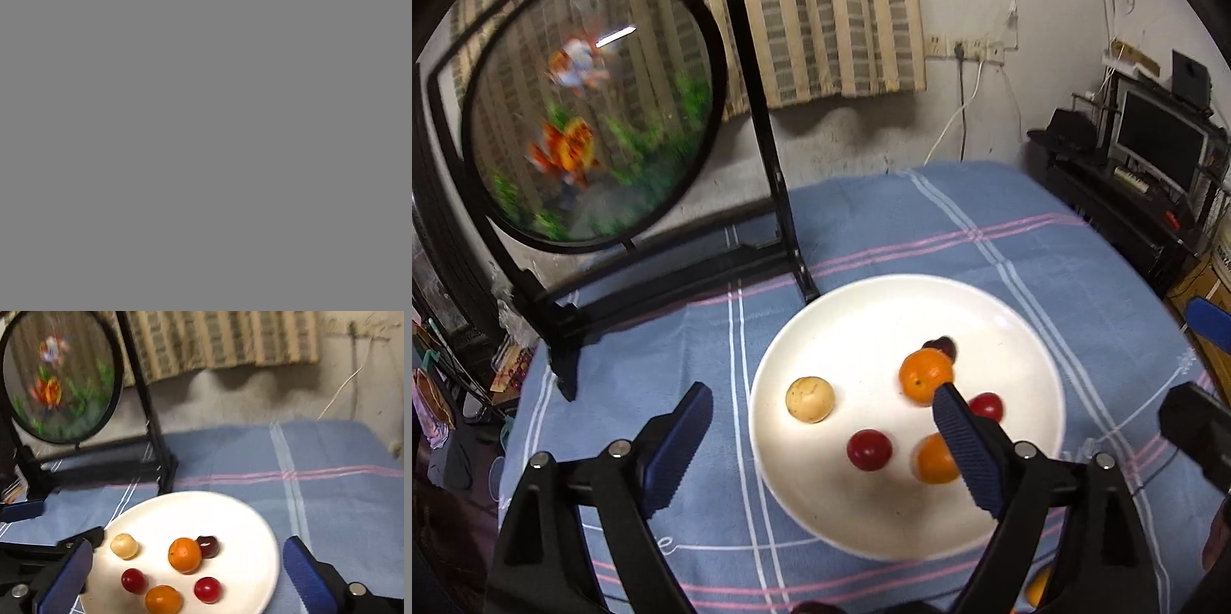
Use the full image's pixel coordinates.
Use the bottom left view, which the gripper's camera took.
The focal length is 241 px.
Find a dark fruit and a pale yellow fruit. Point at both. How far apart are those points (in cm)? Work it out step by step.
Dark fruit: at (208, 546), depth ≈ 30.0 cm
Pale yellow fruit: at (124, 546), depth ≈ 31.6 cm
Gap across the image ≈ 11.5 cm
Depth gap = 31.6 - 30.0 = 1.6 cm
Distance = √(gap across the image² + depth gap²) = √(11.5² + 1.6²) = 11.6 cm
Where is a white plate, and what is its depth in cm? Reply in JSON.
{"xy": [247, 526], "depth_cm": 31.2}
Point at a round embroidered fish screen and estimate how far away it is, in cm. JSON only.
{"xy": [60, 369], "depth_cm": 36.3}
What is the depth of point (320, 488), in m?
0.340
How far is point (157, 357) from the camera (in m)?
0.843
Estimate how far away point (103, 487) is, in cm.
51.2
